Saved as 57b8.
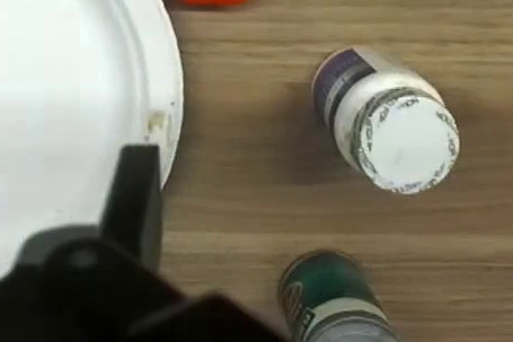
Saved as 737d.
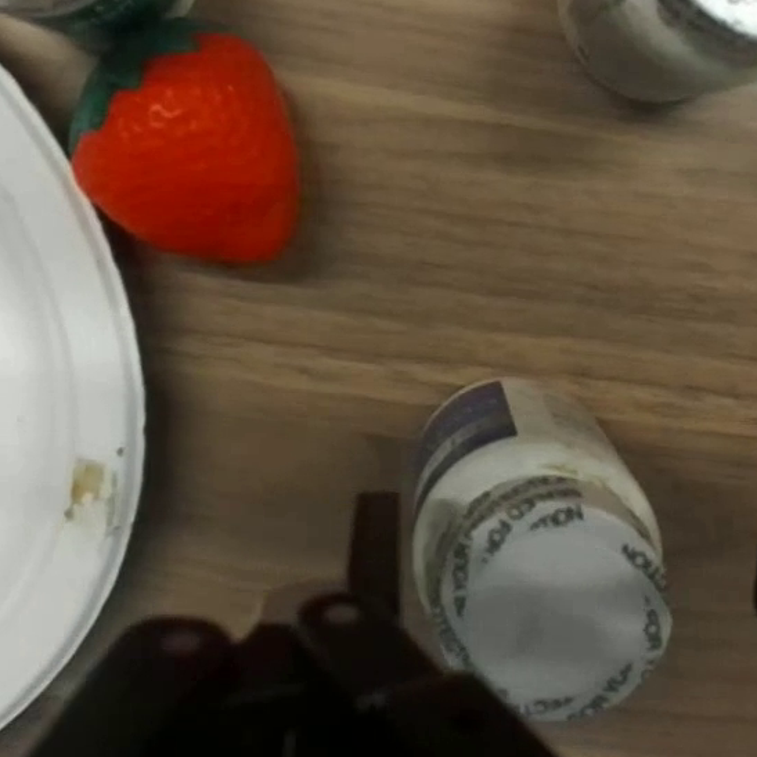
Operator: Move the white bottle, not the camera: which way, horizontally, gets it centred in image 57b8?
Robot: left
